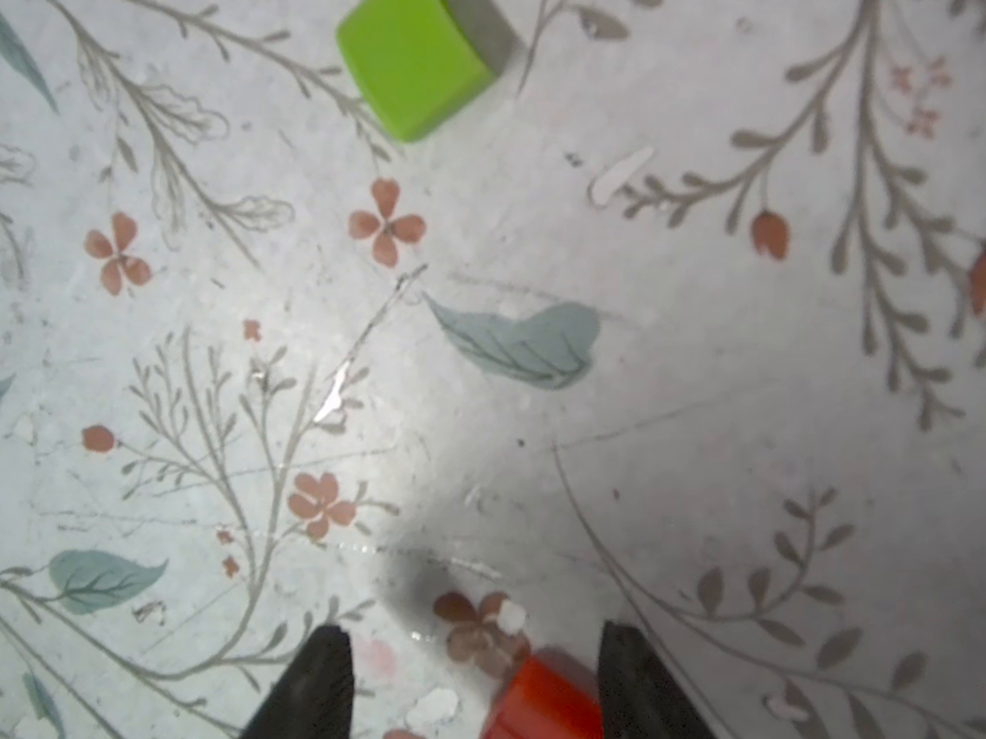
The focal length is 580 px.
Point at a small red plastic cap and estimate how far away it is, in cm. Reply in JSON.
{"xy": [542, 735], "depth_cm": 9.8}
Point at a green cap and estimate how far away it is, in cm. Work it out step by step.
Position in the image: (421, 71)
Endpoints: (355, 80), (455, 21)
Apparent size = sqrt((455 - 355)^2 + (80 - 21)^2) = 116 px
True size ≈ 1.6 cm
Distance from the camera = focal length * true size / apparent size = 580 * 1.6 / 116 = 8.0 cm
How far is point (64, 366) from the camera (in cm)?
11.8
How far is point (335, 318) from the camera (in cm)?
10.1
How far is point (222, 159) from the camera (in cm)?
10.2
